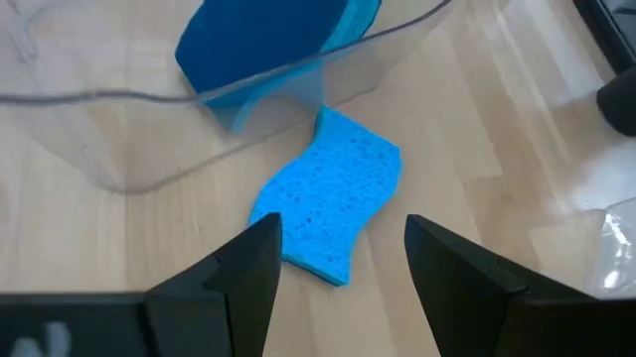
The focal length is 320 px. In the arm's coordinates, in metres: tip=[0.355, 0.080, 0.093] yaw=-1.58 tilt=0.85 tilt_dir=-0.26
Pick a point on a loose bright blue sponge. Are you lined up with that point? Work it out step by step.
Loose bright blue sponge: at (328, 193)
Going straight down, the gripper lands at: (294, 275)
Error right in the picture ≈ 0.015 m
Error up in the picture ≈ 0.046 m
Picture right, in the arm's axes = (cos(yaw), sin(yaw)) = (cos(-1.58), sin(-1.58)) = (-0.009, -1.000)
Picture up, in the arm's axes = (-sin(yaw), cos(yaw)) = (1.000, -0.009)
Move = error right · picture right + error up · picture up = 0.015 · (-0.009, -1.000) + 0.046 · (1.000, -0.009) = (0.046, -0.015) m
Target = tip + move = (0.355, 0.080) + (0.046, -0.015) = (0.401, 0.065) m
Distance to move = √(0.046² + (-0.015)²) = 0.048 m
Lined up (within 0.02 m)? 0.048 ≥ 0.02, so no
